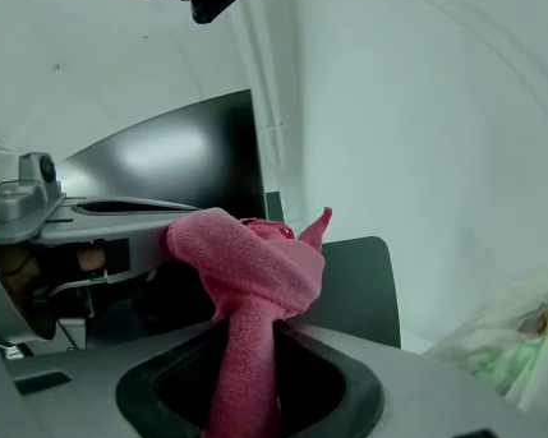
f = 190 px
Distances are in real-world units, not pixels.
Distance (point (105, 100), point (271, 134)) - 2.37 m.
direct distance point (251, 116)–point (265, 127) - 2.25 m.
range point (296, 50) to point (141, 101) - 2.08 m.
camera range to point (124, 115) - 2.16 m.
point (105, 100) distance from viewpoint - 1.84 m.
